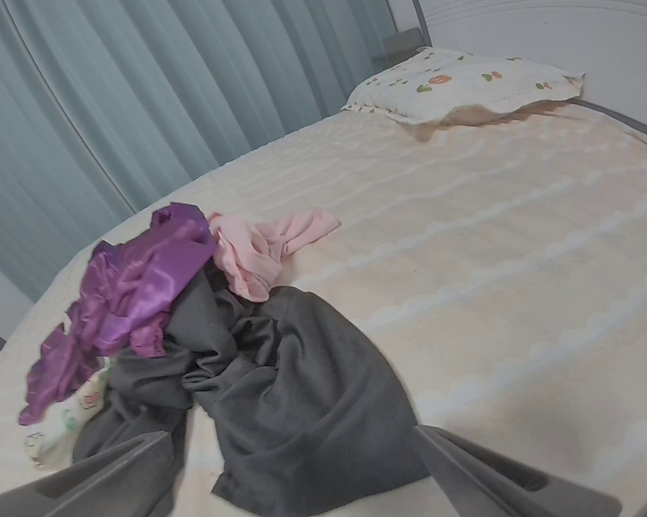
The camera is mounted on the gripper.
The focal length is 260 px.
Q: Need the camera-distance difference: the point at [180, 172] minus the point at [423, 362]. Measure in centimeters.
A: I'd say 115.2 cm.
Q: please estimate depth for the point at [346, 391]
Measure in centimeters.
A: Its depth is about 14.8 cm.
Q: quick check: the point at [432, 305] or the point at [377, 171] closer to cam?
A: It looks like the point at [432, 305] is nearer.
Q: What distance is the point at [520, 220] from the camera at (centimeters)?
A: Estimated at 24.0 cm.
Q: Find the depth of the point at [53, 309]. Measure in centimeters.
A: Roughly 56.6 cm from the viewpoint.
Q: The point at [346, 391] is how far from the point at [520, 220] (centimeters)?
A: I get 24.1 cm.
